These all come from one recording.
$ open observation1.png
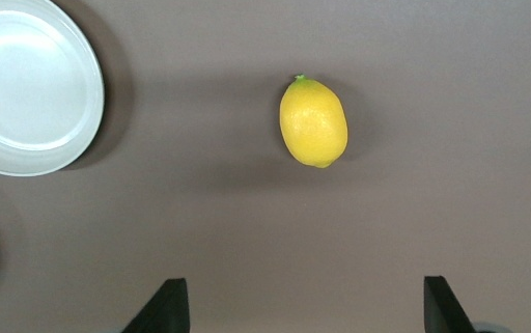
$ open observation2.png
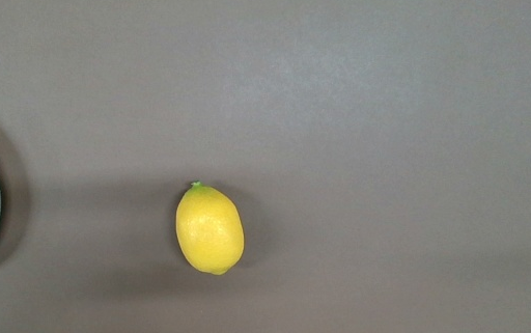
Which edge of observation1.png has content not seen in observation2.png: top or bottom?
Bottom.
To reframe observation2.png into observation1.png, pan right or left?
Left.
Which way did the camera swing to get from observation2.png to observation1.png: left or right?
Left.
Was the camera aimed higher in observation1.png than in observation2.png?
No.
